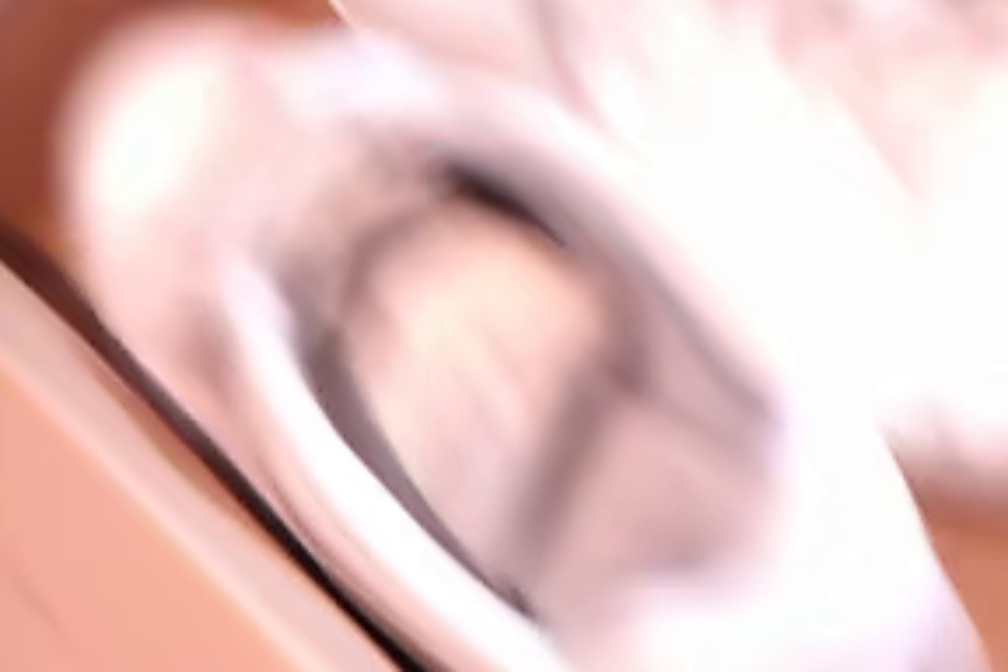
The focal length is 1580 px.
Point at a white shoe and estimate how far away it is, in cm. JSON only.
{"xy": [400, 281], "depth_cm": 32.7}
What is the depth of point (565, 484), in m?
0.317
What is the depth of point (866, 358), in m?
0.278
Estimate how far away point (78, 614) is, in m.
0.257
